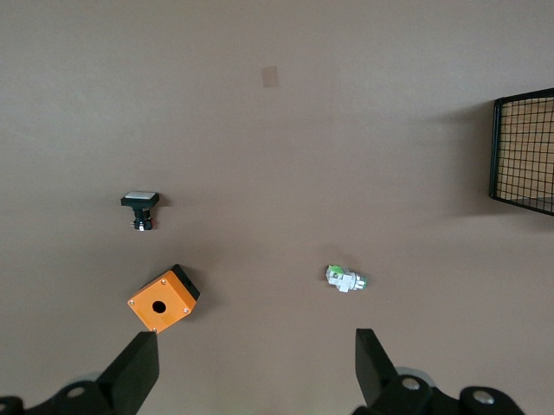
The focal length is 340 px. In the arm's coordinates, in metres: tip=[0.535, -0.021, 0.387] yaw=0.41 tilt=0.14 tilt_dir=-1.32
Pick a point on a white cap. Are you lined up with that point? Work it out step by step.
White cap: pixel (141, 195)
Where the gripper would land: (278, 195)
Gap right in the picture ~ -0.218 m
Gap up in the picture ~ 0.007 m
Picture right, in the arm's axes = (cos(yaw), sin(yaw)) = (cos(0.41), sin(0.41)) = (0.917, 0.399)
Picture up, in the arm's axes = (-sin(yaw), cos(yaw)) = (-0.399, 0.917)
Move = gap right * picture right + gap up * picture up = -0.218 * (0.917, 0.399) + 0.007 * (-0.399, 0.917) = (-0.203, -0.081) m
Target = tip + move = (0.535, -0.021) + (-0.203, -0.081) = (0.332, -0.102) m
Distance to move = sqrt((-0.203)**2 + (-0.081)**2) = 0.219 m
Lined up (within 0.02 m)? 0.219 >= 0.02, so no
